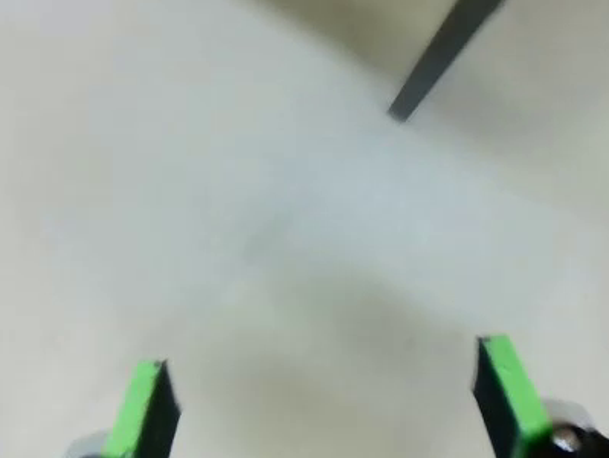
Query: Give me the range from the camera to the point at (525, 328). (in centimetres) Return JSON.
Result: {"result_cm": 29.6}
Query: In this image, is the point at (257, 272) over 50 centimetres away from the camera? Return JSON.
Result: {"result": false}
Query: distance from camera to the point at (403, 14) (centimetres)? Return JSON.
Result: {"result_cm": 29.9}
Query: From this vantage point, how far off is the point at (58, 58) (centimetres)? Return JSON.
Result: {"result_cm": 29.7}
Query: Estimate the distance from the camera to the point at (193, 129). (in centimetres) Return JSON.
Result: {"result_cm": 29.7}
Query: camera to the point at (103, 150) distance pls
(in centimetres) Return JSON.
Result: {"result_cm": 29.7}
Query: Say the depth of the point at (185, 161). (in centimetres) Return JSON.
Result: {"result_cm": 29.7}
